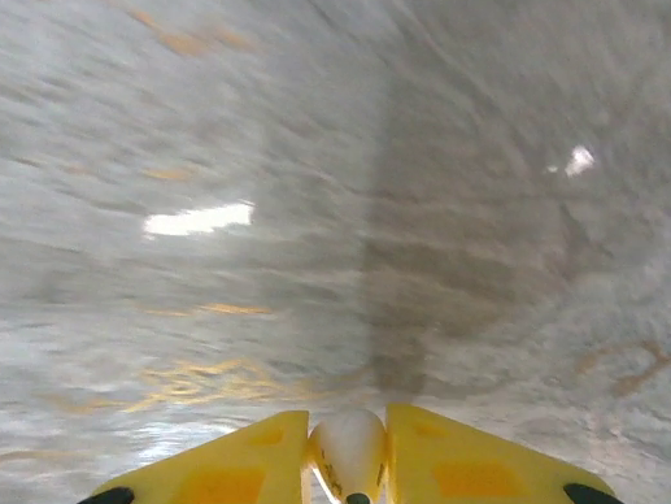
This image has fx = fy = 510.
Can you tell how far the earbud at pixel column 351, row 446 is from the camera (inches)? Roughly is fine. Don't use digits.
four inches

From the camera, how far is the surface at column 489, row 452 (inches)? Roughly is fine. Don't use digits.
three inches

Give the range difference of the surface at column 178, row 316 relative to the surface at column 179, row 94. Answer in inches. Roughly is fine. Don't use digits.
one inch

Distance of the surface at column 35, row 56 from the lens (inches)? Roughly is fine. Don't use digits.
three inches

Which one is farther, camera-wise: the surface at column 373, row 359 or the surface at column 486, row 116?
the surface at column 373, row 359

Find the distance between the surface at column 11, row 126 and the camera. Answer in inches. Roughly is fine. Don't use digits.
three inches

